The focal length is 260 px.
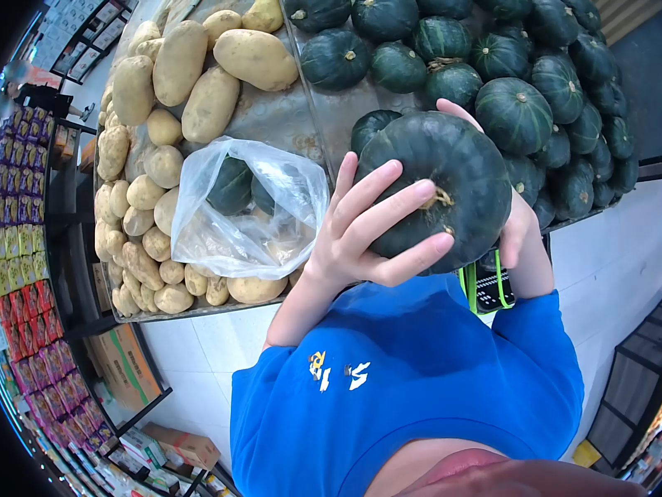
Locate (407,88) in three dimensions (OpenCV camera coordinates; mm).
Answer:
(98, -216, 281)

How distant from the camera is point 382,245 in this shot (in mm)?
160

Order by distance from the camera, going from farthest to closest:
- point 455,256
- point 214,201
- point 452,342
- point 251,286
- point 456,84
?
point 251,286, point 214,201, point 456,84, point 452,342, point 455,256

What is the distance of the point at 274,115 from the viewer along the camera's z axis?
1.200 feet

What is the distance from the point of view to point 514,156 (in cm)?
26.2

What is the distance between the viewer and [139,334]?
1.89 metres

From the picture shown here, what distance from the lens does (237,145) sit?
0.23m

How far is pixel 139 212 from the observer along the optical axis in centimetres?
41.0

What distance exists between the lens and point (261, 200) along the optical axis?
1.140ft

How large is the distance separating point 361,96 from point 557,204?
40.5 centimetres

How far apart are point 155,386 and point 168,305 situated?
2.14 metres

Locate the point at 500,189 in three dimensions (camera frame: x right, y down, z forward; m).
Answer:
(0.092, -0.032, 0.114)

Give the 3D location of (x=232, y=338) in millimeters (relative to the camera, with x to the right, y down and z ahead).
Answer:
(-718, 644, 1646)

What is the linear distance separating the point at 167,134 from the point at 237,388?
0.40 meters

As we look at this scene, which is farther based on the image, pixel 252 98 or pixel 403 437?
pixel 252 98

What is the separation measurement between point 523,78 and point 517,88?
57 millimetres

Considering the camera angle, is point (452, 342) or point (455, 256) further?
point (452, 342)

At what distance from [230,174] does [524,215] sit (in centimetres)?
35.0

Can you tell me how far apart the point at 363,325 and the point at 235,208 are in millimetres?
245

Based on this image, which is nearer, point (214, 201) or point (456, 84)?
point (456, 84)

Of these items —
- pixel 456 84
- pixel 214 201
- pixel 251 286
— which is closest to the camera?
pixel 456 84

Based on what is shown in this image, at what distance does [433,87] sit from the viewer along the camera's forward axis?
10.84 inches

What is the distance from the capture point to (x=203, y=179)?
0.24 m
